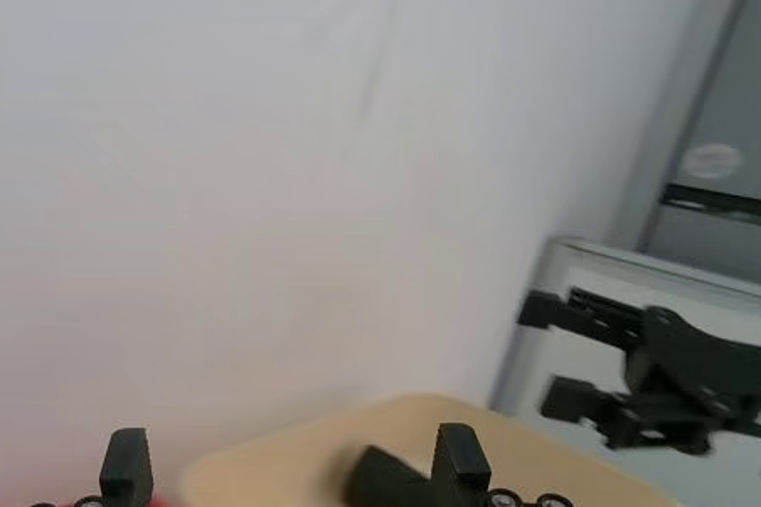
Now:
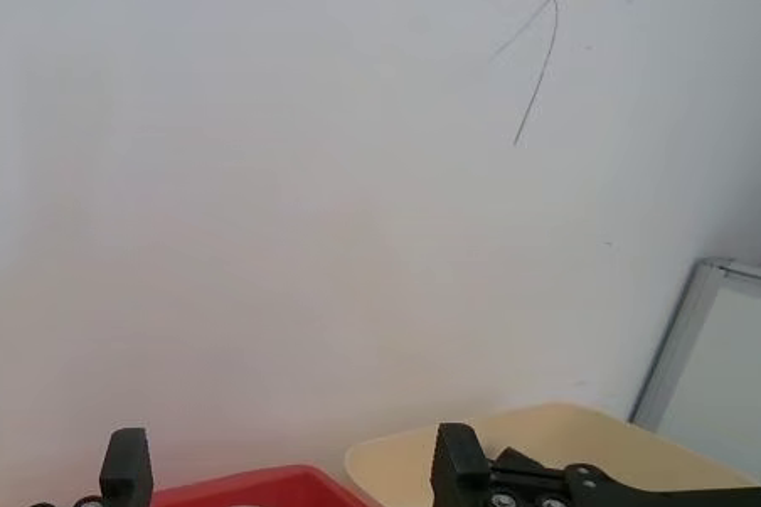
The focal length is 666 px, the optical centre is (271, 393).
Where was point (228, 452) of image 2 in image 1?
[39, 478]
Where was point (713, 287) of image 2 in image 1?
[565, 266]
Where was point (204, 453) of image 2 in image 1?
[7, 483]
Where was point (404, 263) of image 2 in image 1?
[240, 250]
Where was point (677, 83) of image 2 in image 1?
[522, 58]
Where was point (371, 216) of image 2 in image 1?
[195, 197]
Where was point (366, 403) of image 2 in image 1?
[208, 407]
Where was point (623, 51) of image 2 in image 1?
[466, 20]
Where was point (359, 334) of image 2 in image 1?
[193, 332]
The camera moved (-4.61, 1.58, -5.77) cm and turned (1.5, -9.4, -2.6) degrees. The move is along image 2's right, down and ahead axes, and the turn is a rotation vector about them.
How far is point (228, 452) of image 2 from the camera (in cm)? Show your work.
Same point in image 1: (39, 478)
Lens distortion: small
Without the rotation = (39, 478) rotated by (-1.5, 9.4, 2.6) degrees = (151, 484)
Parallax in x = 151 - 228 = -77 px
Pixels from centre = 151 - 271 = -120 px
Depth = (focal length · move right - pixels from centre · move ahead) / parallax = (666 · (-4.61) - (-120) · (-5.77)) / (-77) = (-3070.26 - 692.4) / (-77) = -3762.66 / (-77) = 48.9 cm
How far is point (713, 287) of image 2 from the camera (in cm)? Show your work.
Same point in image 1: (565, 266)
Lens distortion: small
Without the rotation = (565, 266) rotated by (-1.5, 9.4, 2.6) degrees = (711, 290)
Parallax in y = 290 - 287 = 3 px, too small to triangulate
Estimated depth ≈ 81.3 cm
